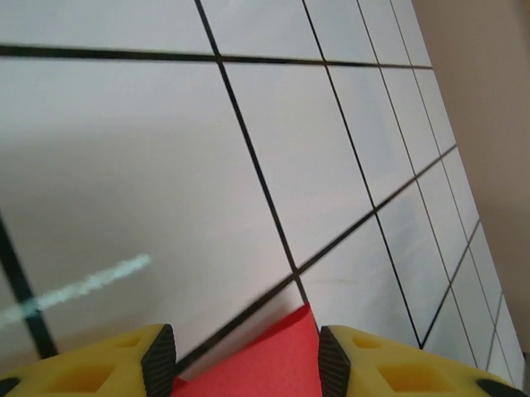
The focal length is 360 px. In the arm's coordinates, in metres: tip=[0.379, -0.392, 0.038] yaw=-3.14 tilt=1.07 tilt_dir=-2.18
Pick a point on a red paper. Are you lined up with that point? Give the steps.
Red paper: at (268, 384)
Spot straight below the gripper: (184, 340)
Offset right in the picture ~ 0.032 m
Offset up in the picture ~ -0.015 m
Picture right, in the arm's axes = (cos(yaw), sin(yaw)) = (cos(-3.14), sin(-3.14)) = (-1.000, -0.002)
Picture up, in the arm's axes = (-sin(yaw), cos(yaw)) = (0.002, -1.000)
Move = offset right * picture right + offset up * picture up = 0.032 * (-1.000, -0.002) + (-0.015) * (0.002, -1.000) = (-0.032, 0.015) m
Goal = tip + move = (0.379, -0.392) + (-0.032, 0.015) = (0.347, -0.377) m
Distance to move = sqrt((-0.032)**2 + 0.015**2) = 0.035 m
Lined up (within 0.02 m)? 0.035 >= 0.02, so no
